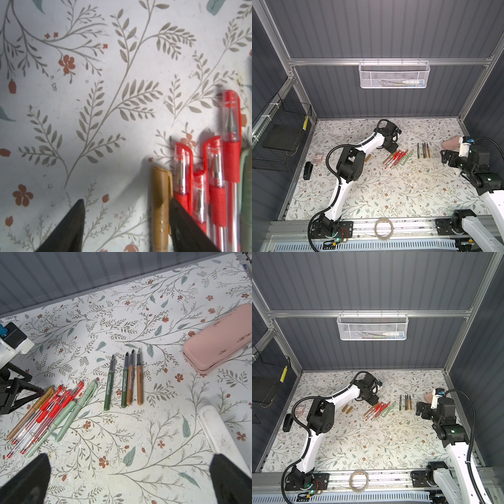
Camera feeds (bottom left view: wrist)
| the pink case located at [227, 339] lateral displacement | right: 0.176 metres |
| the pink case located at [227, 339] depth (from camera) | 0.316 metres |
